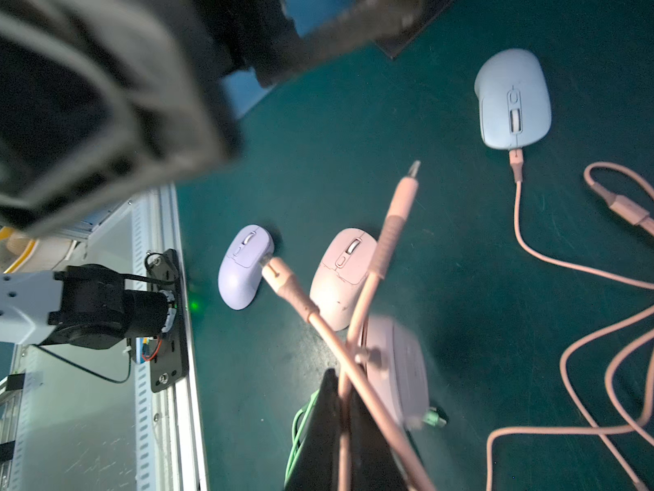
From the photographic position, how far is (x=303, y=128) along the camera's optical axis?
1.389 feet

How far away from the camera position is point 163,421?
0.41 meters

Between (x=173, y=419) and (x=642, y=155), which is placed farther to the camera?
(x=173, y=419)

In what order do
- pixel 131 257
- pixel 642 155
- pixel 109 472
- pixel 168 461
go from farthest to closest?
pixel 131 257, pixel 109 472, pixel 168 461, pixel 642 155

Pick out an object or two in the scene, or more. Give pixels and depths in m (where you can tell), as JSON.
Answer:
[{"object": "light blue mouse", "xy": [513, 99], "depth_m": 0.253}, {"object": "pink cable", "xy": [517, 203]}]

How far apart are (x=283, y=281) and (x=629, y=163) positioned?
312mm

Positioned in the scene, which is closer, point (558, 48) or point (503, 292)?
point (503, 292)

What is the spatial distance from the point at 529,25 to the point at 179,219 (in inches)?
23.02

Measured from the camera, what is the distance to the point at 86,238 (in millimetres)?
677

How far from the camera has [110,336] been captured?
0.37m

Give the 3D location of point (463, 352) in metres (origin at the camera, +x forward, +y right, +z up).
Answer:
(0.254, 0.126, -0.091)

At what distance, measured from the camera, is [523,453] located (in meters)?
0.22

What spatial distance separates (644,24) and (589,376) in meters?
0.31

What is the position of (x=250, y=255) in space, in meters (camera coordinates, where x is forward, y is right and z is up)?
(0.371, -0.101, -0.011)

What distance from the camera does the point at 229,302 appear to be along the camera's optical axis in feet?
1.24

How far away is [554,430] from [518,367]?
1.70 inches

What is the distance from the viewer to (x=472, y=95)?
11.95 inches

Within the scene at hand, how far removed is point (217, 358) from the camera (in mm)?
396
